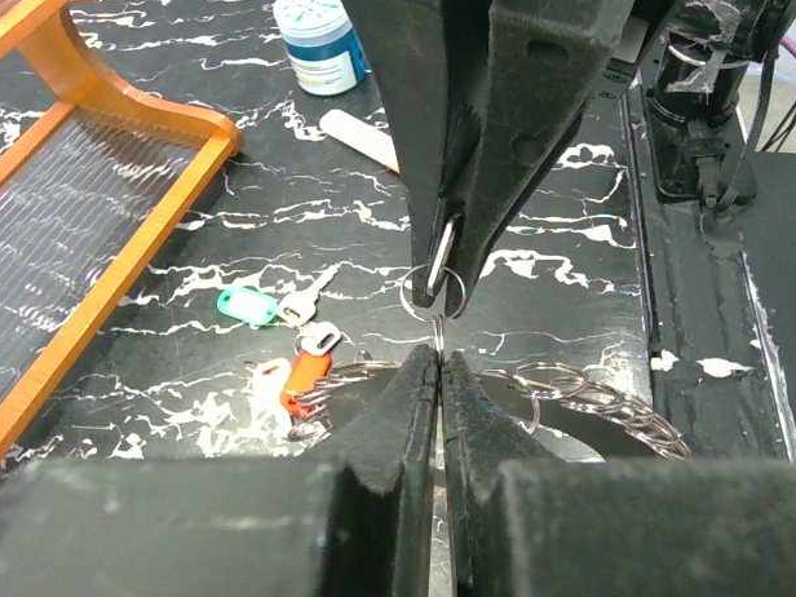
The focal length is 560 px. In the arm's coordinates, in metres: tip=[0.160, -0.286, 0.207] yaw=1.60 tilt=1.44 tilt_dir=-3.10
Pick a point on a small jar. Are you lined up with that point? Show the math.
Small jar: pixel (310, 16)
Where the gripper would land, going straight down: (469, 507)
Error right in the picture ~ -0.118 m
Error up in the picture ~ 0.364 m
Picture right, in the arm's axes = (cos(yaw), sin(yaw)) = (cos(1.60), sin(1.60)) = (-0.029, 1.000)
Picture up, in the arm's axes = (-sin(yaw), cos(yaw)) = (-1.000, -0.029)
Move = error right * picture right + error up * picture up = -0.118 * (-0.029, 1.000) + 0.364 * (-1.000, -0.029) = (-0.361, -0.129) m
Target = tip + move = (0.160, -0.286) + (-0.361, -0.129) = (-0.201, -0.415) m
Distance to move = sqrt((-0.361)**2 + (-0.129)**2) = 0.383 m
Lined up (within 0.02 m)? 0.383 >= 0.02, so no
